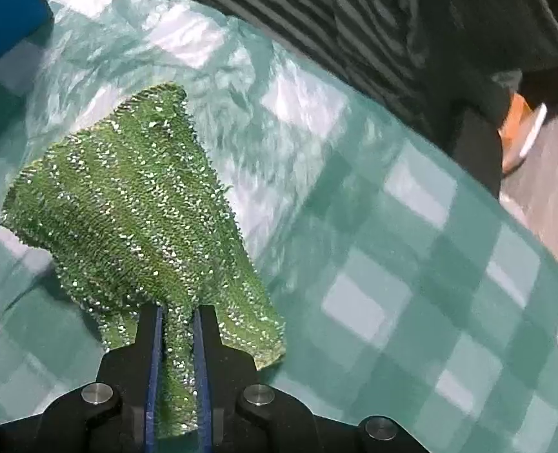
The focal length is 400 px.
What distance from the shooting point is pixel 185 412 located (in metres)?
0.12

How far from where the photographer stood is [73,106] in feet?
0.53

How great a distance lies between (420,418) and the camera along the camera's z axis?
0.16 meters

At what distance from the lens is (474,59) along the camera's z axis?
0.28 metres

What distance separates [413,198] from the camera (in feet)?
0.59

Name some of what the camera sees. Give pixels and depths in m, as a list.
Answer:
- green cloth [147,214]: 0.110 m

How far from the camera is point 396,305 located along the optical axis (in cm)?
16.8

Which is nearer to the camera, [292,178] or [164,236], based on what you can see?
[164,236]

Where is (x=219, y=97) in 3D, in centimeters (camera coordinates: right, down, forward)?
(-2.6, -5.9, 17.4)

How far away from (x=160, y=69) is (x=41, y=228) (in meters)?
0.10

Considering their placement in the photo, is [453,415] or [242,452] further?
[453,415]

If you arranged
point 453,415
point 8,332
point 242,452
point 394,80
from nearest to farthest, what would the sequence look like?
point 242,452, point 8,332, point 453,415, point 394,80

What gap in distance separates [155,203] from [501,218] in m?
0.17

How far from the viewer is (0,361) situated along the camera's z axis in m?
0.13

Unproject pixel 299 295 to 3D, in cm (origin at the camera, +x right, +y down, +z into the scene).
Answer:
(0.9, 2.8, 16.1)

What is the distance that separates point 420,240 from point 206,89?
0.12m

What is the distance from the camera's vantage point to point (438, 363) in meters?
0.17
